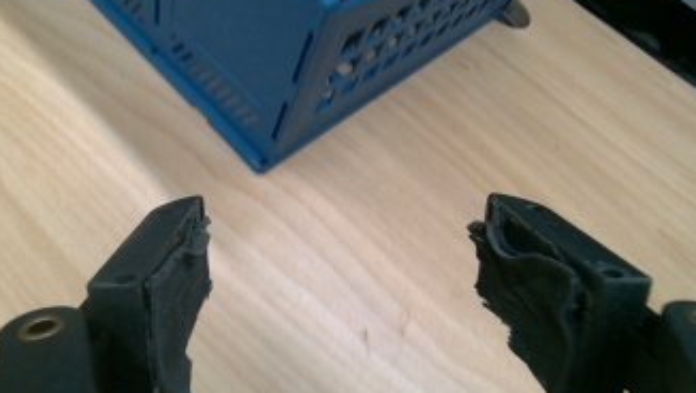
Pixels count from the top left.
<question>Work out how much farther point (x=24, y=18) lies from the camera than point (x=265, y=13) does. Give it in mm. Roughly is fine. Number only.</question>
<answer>49</answer>
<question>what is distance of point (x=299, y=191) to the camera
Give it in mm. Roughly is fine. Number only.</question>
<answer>218</answer>
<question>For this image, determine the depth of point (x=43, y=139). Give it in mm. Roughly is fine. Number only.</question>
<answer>185</answer>
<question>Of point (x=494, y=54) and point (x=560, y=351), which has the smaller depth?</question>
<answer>point (x=560, y=351)</answer>
